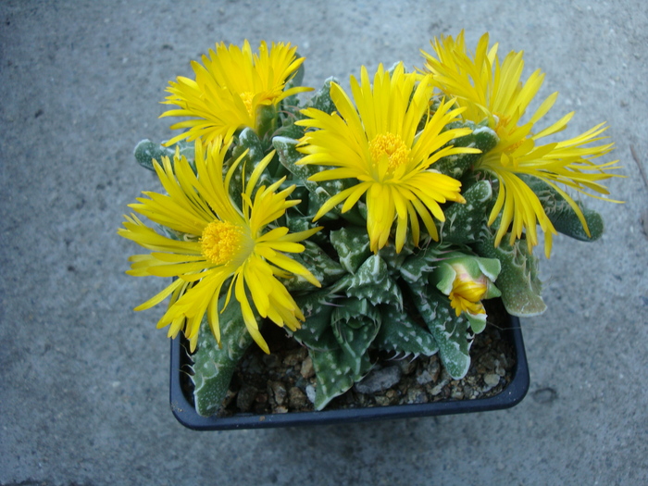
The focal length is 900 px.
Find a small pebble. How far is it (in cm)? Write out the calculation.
Location: (379, 380)
Opposite edges: (355, 389), (400, 371)
Apparent span = sqrt((400 - 355)^2 + (389 - 371)^2) = 48 px
Physical span: about 1.3 cm
Distance from the camera = focal length * physical span / apparent span = 900 * 1.3 / 48 = 24.4 cm
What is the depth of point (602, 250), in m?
0.315
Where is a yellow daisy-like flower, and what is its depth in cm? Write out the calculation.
Location: (517, 137)
Opposite edges: (451, 37), (588, 233)
Apparent span = sqrt((588 - 451)^2 + (233 - 37)^2) = 239 px
Physical span: about 5.7 cm
Distance from the camera = focal length * physical span / apparent span = 900 * 5.7 / 239 = 21.5 cm
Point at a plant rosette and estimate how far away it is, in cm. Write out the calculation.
Location: (355, 210)
Opposite edges: (130, 258), (615, 162)
Apparent span = sqrt((615 - 130)^2 + (258 - 162)^2) = 494 px
Physical span: about 11.7 cm
Distance from the camera = focal length * physical span / apparent span = 900 * 11.7 / 494 = 21.3 cm
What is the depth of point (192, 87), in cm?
21.6
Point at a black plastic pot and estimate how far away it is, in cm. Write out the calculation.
Location: (351, 415)
Opposite edges: (173, 412), (526, 384)
Apparent span = sqrt((526 - 173)^2 + (412 - 384)^2) = 354 px
Physical span: about 9.2 cm
Distance from the camera = focal length * physical span / apparent span = 900 * 9.2 / 354 = 23.4 cm
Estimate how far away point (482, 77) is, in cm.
21.4
